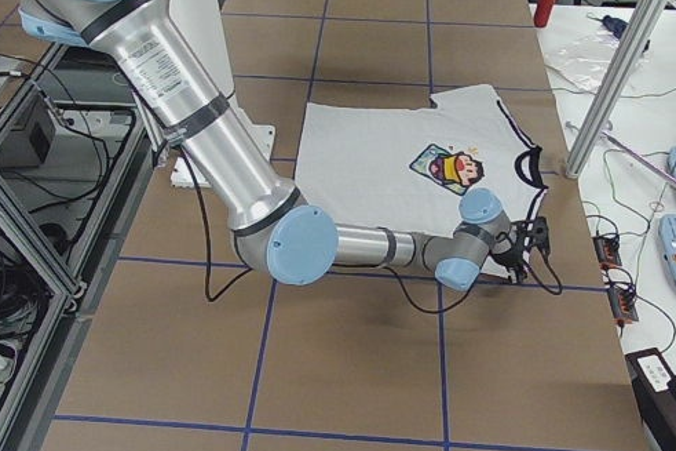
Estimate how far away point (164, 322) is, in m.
1.168
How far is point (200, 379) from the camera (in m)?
1.086
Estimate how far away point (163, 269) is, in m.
1.253
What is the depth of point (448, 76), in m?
1.727
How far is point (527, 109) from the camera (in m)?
1.628
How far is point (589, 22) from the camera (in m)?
2.147
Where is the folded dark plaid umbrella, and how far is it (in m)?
(609, 22), 2.087 m
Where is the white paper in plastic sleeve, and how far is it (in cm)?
(585, 54), 197.6 cm
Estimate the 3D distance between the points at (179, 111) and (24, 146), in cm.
227.0
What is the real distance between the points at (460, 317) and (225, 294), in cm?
55.7
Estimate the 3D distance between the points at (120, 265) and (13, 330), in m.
1.043
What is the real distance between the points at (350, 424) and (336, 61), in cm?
130.3
